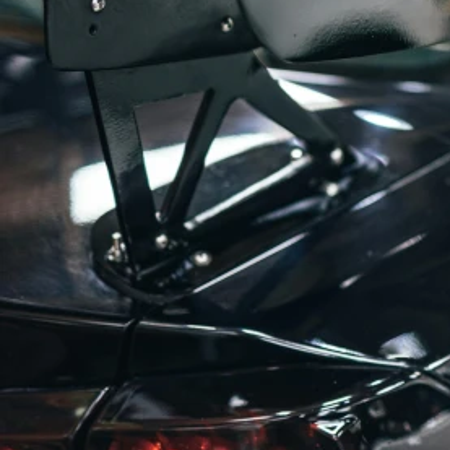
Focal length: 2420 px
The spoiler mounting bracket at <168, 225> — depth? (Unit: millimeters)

1880 millimeters

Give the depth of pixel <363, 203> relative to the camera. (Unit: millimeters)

1972 millimeters

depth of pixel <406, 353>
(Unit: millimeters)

1779 millimeters

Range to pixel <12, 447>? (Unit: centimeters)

178.4 centimeters

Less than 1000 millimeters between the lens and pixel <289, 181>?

Nope

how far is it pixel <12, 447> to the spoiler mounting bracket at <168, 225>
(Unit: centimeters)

21.7 centimeters

